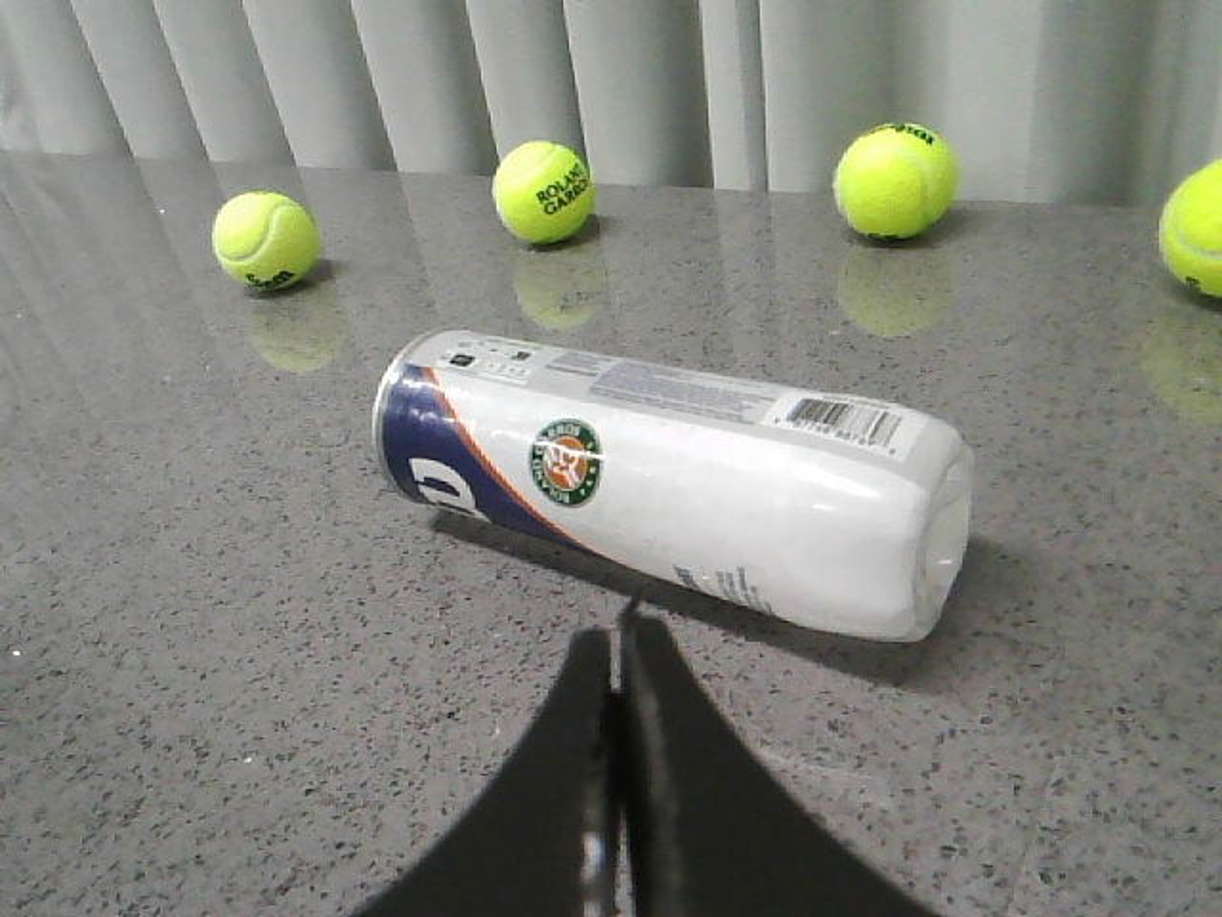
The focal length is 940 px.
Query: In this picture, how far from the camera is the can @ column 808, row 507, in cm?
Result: That's 26.3cm.
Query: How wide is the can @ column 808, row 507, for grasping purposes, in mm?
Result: Best guess: 67mm.
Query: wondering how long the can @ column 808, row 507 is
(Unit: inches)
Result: It's 8.2in long.
